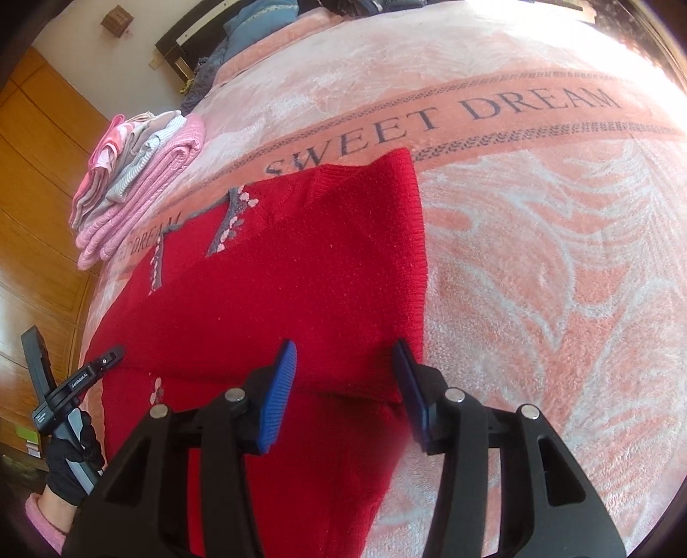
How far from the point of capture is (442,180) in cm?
15.8

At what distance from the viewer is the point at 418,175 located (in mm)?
169

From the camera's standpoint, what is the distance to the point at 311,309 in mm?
151

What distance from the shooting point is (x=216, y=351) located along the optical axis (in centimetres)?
17.1

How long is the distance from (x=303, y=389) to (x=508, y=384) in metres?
0.107

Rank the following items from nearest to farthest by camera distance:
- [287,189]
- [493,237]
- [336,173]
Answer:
[493,237] < [336,173] < [287,189]

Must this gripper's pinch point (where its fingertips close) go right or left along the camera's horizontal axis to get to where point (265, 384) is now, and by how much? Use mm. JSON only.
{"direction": "left", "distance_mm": 30}

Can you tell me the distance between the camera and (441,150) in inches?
6.71

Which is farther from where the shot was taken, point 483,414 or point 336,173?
point 336,173

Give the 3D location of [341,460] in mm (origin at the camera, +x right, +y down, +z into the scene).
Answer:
(-1, 91, 112)

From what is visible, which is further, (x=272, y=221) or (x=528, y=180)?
(x=272, y=221)

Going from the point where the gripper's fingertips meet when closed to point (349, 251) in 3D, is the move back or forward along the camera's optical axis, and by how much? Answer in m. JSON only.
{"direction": "forward", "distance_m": 0.023}

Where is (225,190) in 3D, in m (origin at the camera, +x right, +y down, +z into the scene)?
(-0.147, -0.112, 0.287)

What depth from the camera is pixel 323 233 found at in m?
0.164

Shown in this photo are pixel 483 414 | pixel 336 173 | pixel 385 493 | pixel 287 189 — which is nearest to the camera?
pixel 483 414

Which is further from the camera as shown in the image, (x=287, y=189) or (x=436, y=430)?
(x=287, y=189)

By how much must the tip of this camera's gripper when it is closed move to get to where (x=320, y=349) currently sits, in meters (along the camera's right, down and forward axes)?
(-0.014, 0.001, 0.010)

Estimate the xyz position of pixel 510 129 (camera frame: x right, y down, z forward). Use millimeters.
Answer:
(130, -119, 151)

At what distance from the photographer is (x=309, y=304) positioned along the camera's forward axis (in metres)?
0.153

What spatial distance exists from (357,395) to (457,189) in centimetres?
13.5

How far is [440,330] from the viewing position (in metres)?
0.125

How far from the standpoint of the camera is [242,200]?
242 millimetres

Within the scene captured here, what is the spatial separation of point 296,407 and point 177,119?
680 millimetres

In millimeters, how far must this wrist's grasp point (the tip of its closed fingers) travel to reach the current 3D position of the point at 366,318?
21

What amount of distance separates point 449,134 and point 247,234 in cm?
18.8

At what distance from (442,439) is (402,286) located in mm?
81
